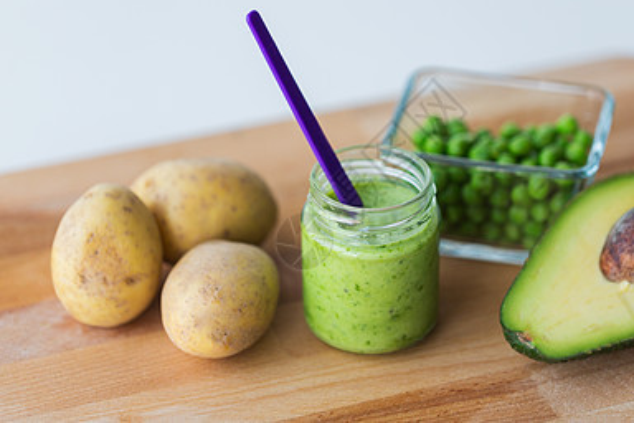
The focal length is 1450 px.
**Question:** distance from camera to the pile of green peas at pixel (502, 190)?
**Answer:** approximately 726 mm

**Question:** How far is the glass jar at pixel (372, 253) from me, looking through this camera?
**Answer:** approximately 656 mm

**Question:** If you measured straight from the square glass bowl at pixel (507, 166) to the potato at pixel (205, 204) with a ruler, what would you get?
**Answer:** approximately 150 mm

